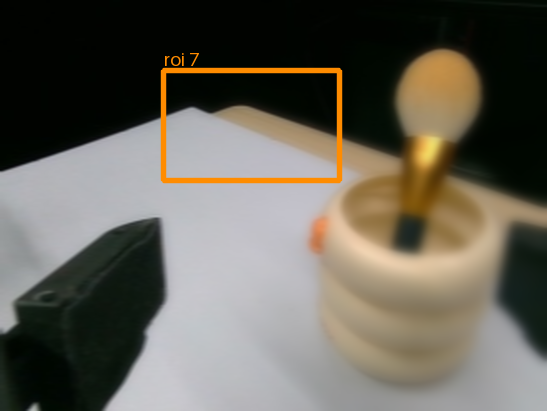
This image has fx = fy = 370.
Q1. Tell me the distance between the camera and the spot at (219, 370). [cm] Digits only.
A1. 24.2

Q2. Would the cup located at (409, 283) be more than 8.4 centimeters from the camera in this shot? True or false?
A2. true

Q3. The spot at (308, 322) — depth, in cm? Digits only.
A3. 26.5

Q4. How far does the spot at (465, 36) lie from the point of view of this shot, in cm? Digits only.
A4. 137.6

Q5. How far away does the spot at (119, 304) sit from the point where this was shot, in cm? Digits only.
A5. 7.3

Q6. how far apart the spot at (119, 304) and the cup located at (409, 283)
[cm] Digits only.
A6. 13.7

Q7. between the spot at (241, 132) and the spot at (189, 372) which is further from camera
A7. spot at (241, 132)

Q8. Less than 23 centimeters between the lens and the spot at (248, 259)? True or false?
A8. false

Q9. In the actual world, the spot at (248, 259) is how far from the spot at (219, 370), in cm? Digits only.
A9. 10.3

